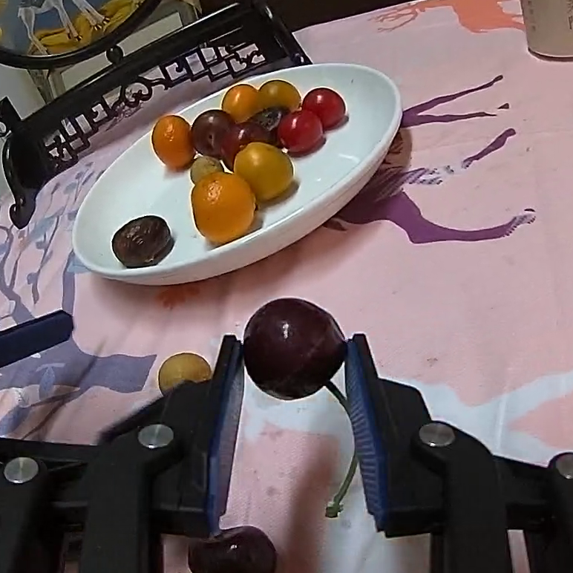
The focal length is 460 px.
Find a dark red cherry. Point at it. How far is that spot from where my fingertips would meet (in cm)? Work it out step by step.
Where the fingertips would meet: pixel (301, 360), depth ≈ 12.9 cm
Dark red cherry: pixel (295, 349), depth ≈ 11.6 cm
Forward = object depth - fingertip depth = 11.6 - 12.9 = -1.3 cm
Right of the fingertips ≈ -0.2 cm
Down from the fingertips ≈ -0.7 cm
Total distance = √(forward² + right² + down²) = √((-1.3)² + (-0.2)² + (-0.7)²) = 1.5 cm
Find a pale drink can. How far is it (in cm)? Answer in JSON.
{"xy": [558, 2], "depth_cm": 28.2}
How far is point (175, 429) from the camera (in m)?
0.080
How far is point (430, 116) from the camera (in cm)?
31.2
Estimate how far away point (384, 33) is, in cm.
47.6
